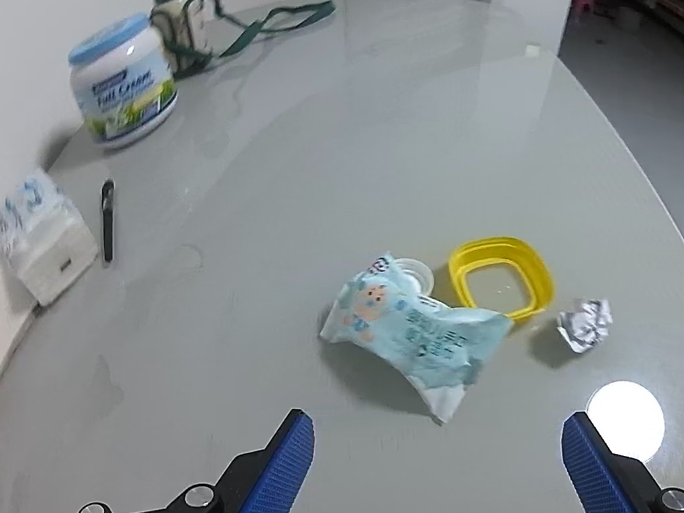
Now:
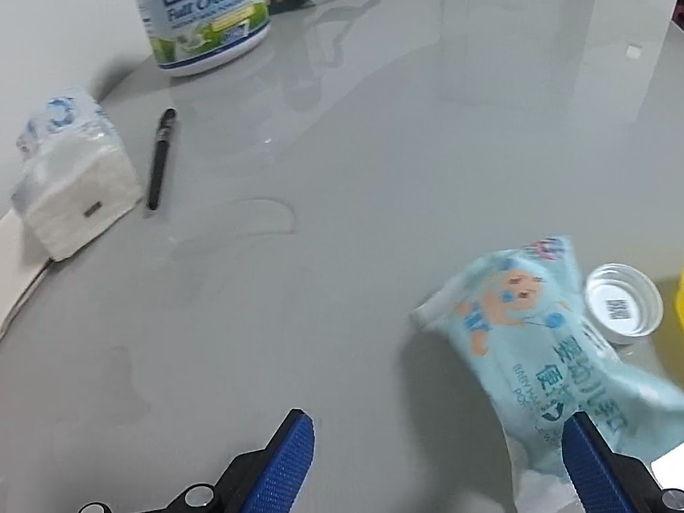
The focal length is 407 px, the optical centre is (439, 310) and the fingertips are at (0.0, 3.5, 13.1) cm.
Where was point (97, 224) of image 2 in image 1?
[69, 276]
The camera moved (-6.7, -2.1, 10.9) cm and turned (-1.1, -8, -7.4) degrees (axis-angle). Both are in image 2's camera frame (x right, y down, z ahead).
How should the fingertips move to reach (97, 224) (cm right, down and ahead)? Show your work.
Same point in image 1: (69, 276)
Lens distortion: too large to triangulate
Estimated depth: about 20.5 cm
Right of the camera: about -24.0 cm
Down from the camera: about -6.0 cm
From the fingertips = (right, down, depth) - fingertips = (-24.0, -6.0, 20.5) - (0.0, 3.5, 13.1) = (-24.0, -9.5, 7.4) cm
Between the fingers? no
